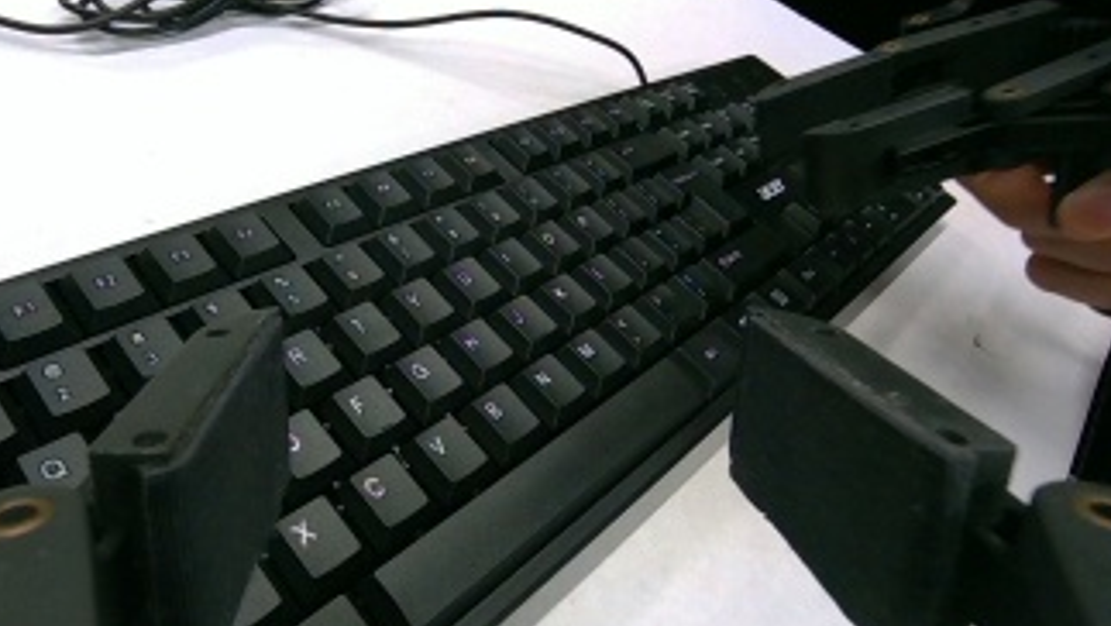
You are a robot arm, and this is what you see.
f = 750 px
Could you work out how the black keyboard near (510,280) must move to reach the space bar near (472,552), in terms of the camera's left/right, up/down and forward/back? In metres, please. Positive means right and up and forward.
[-0.013, -0.060, -0.059]

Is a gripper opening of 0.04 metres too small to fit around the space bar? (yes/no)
No.

